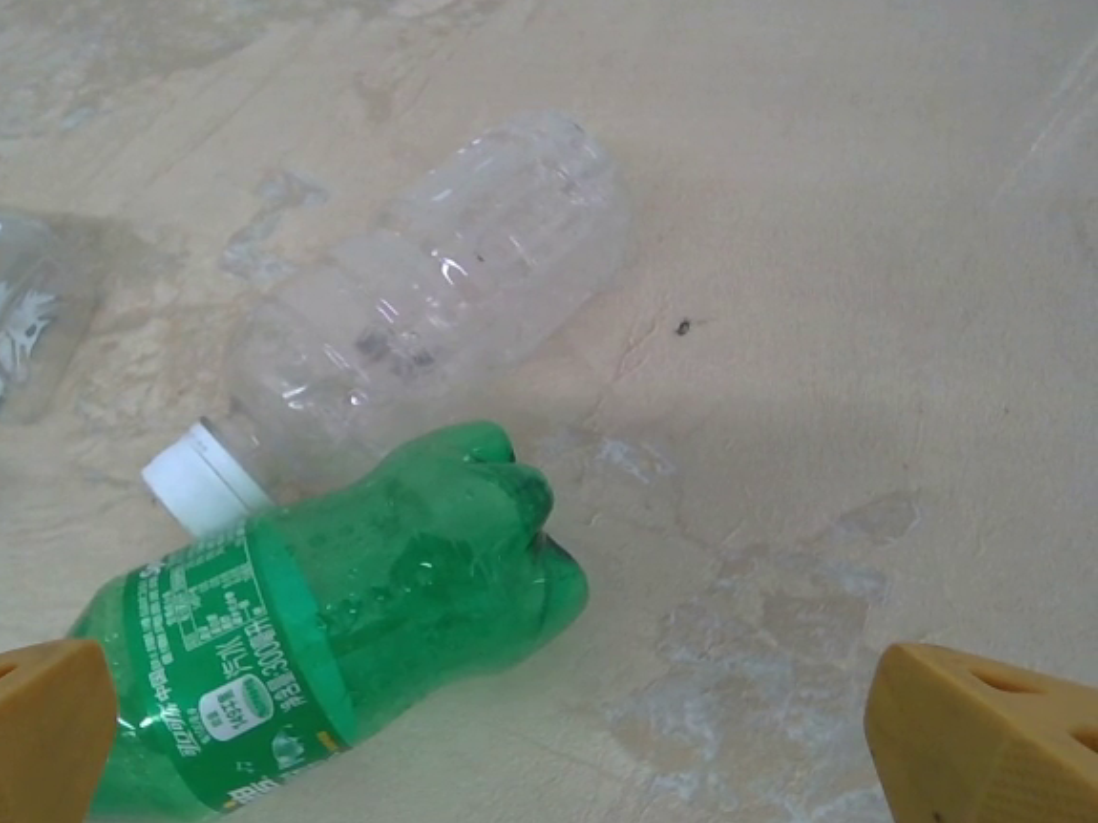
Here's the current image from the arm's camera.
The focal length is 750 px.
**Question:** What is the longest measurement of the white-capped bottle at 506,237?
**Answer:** Around 161 millimetres

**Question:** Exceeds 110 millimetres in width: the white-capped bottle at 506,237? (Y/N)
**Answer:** N

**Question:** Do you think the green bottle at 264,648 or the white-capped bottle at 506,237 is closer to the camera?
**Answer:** The green bottle

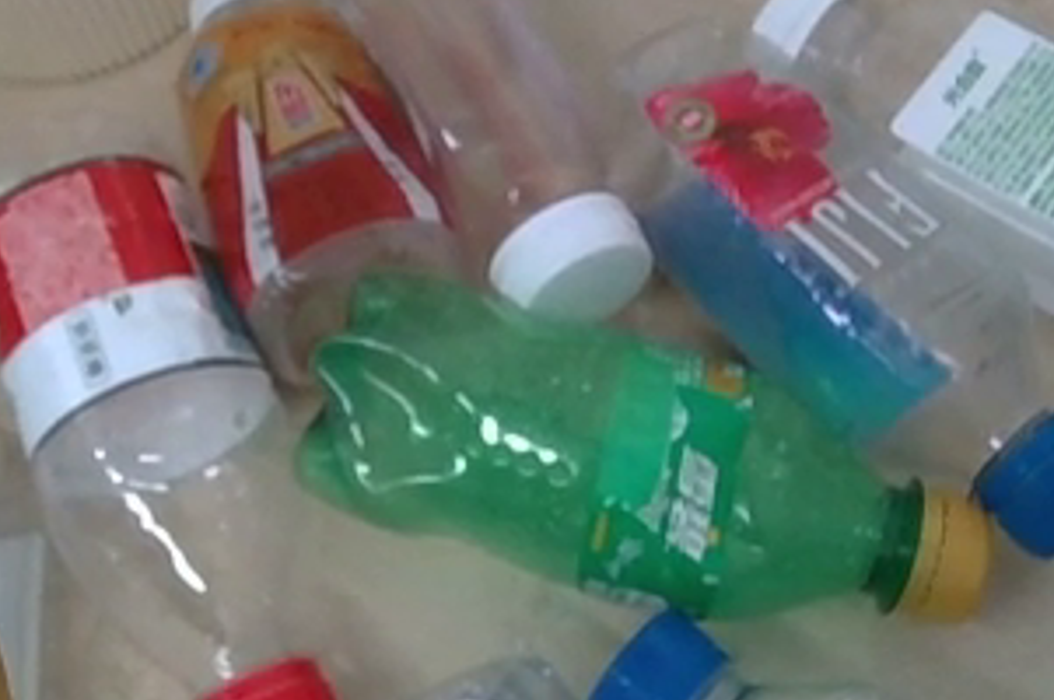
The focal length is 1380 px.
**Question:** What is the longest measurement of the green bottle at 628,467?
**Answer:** Around 160 millimetres

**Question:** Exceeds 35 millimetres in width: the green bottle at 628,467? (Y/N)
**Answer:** Y

